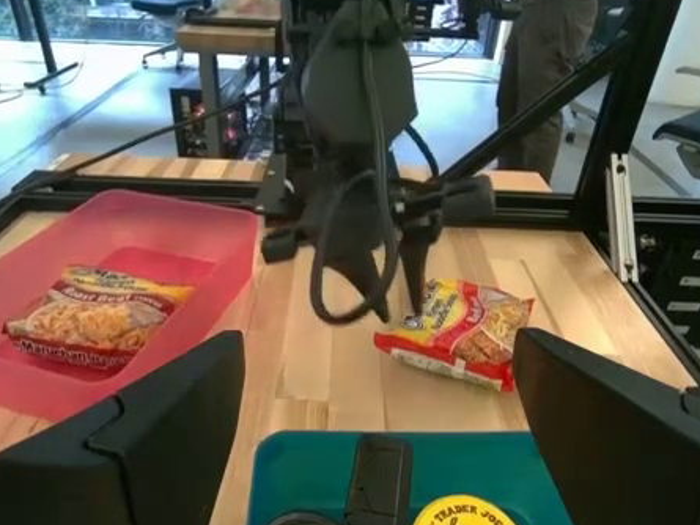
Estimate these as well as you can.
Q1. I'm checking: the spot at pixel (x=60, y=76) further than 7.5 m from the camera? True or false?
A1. False

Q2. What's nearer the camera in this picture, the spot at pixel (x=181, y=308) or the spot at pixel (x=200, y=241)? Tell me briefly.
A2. The spot at pixel (x=181, y=308), I think.

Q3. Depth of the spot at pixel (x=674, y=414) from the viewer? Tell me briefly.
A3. About 0.069 m from the camera.

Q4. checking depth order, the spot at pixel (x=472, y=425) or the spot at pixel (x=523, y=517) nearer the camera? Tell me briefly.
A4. The spot at pixel (x=523, y=517), by the look of it.

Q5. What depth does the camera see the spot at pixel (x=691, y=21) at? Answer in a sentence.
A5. Its depth is about 3.475 m.

